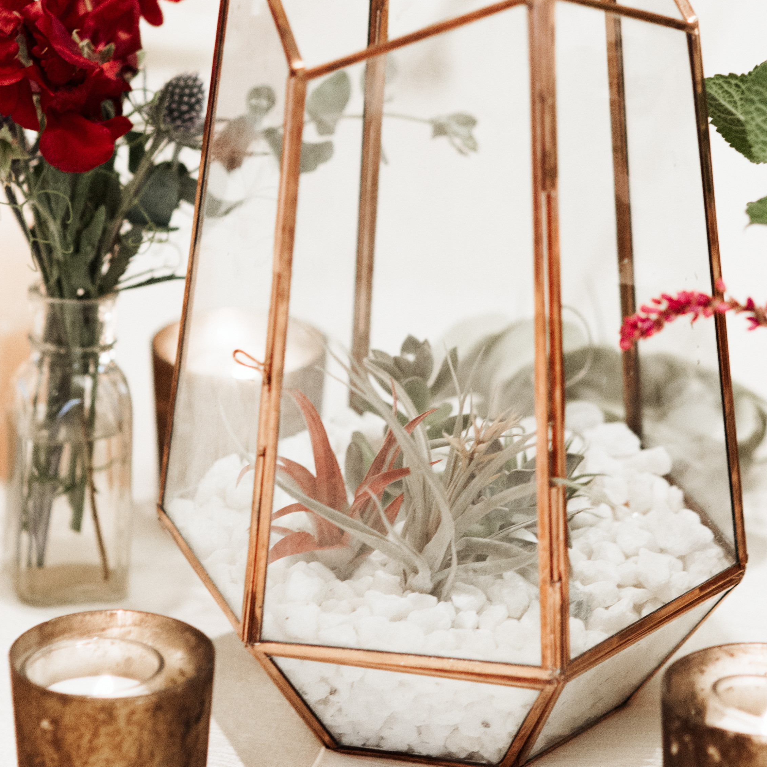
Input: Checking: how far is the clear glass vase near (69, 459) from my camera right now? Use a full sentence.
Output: The range from the camera to the clear glass vase near (69, 459) is 867 mm.
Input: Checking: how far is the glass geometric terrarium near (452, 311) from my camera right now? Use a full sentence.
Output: The range from the camera to the glass geometric terrarium near (452, 311) is 780 mm.
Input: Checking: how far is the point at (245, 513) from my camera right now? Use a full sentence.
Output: The range from the camera to the point at (245, 513) is 778 mm.
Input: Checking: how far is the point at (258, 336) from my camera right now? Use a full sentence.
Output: The range from the camera to the point at (258, 336) is 768 mm.
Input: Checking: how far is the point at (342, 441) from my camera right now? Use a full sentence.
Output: The range from the camera to the point at (342, 441) is 777 mm.
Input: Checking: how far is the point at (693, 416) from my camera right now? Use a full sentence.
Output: The range from the camera to the point at (693, 416) is 815 mm.
